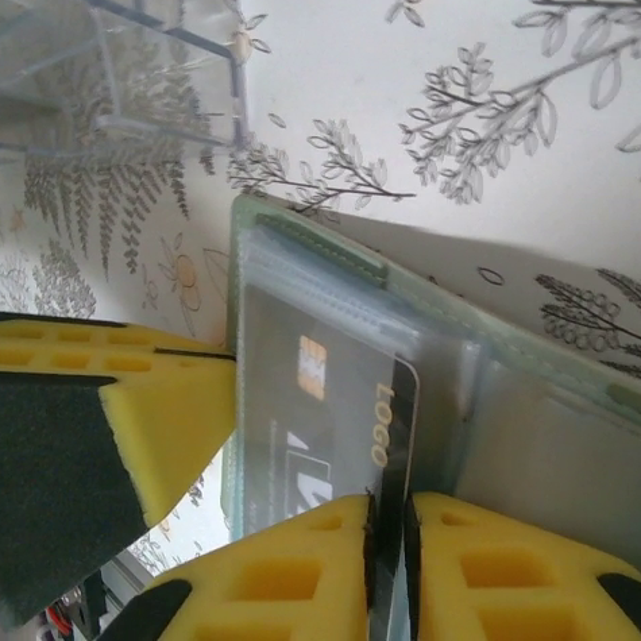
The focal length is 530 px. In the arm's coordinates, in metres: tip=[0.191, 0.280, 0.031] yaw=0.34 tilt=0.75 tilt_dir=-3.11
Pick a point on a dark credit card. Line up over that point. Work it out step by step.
Dark credit card: at (329, 401)
Going straight down, the gripper lands at: (392, 517)
Error right in the picture ≈ -0.016 m
Error up in the picture ≈ 0.017 m
Picture right, in the arm's axes = (cos(yaw), sin(yaw)) = (cos(0.34), sin(0.34)) = (0.943, 0.333)
Picture up, in the arm's axes = (-sin(yaw), cos(yaw)) = (-0.333, 0.943)
Move = error right × picture right + error up × picture up = -0.016 × (0.943, 0.333) + 0.017 × (-0.333, 0.943) = (-0.021, 0.011) m
Goal = tip + move = (0.191, 0.280) + (-0.021, 0.011) = (0.170, 0.291) m
Length of the move = √((-0.021)² + 0.011²) = 0.024 m
Lined up to begin with (within 0.02 m)? 0.024 ≥ 0.02, so no
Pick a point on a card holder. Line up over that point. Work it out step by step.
Card holder: at (558, 441)
Going straight down, the gripper lands at: (392, 517)
Error right in the picture ≈ 0.024 m
Error up in the picture ≈ 0.017 m
Picture right, in the arm's axes = (cos(yaw), sin(yaw)) = (cos(0.34), sin(0.34)) = (0.943, 0.333)
Picture up, in the arm's axes = (-sin(yaw), cos(yaw)) = (-0.333, 0.943)
Move = error right × picture right + error up × picture up = 0.024 × (0.943, 0.333) + 0.017 × (-0.333, 0.943) = (0.017, 0.024) m
Goal = tip + move = (0.191, 0.280) + (0.017, 0.024) = (0.208, 0.304) m
Length of the move = √(0.017² + 0.024²) = 0.029 m
Lined up to begin with (within 0.02 m)? 0.029 ≥ 0.02, so no
